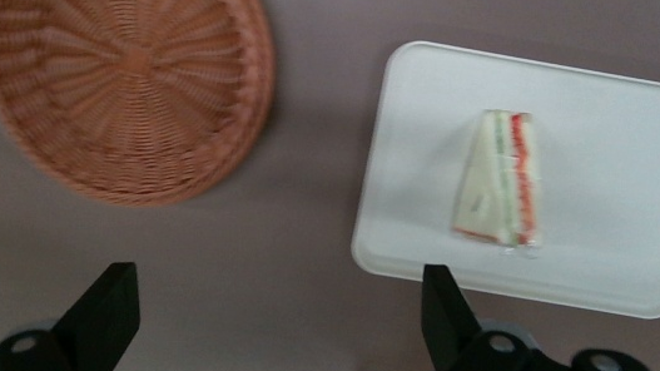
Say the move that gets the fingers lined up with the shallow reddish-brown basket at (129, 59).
The gripper is lined up with the shallow reddish-brown basket once it moves 0.187 meters left and 0.052 meters up.
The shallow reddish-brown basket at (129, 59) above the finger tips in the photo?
Yes.
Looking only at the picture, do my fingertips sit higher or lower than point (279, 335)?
In the picture, the fingertips appear higher than point (279, 335).
